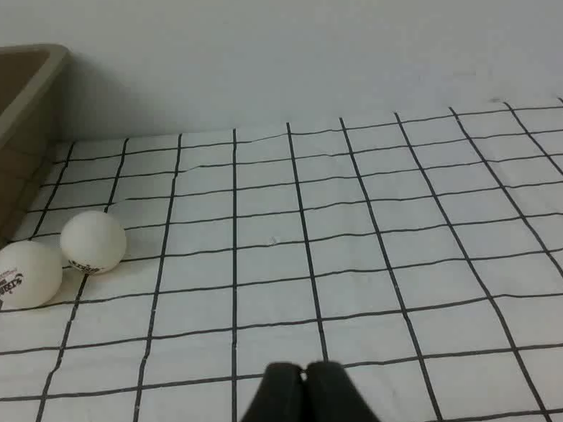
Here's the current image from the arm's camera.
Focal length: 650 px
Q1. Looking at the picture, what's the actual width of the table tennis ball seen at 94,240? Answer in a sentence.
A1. The span of the table tennis ball seen at 94,240 from edge to edge is 3.9 cm.

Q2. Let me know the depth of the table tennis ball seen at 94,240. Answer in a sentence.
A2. The table tennis ball seen at 94,240 appears at a camera distance of 40.0 cm.

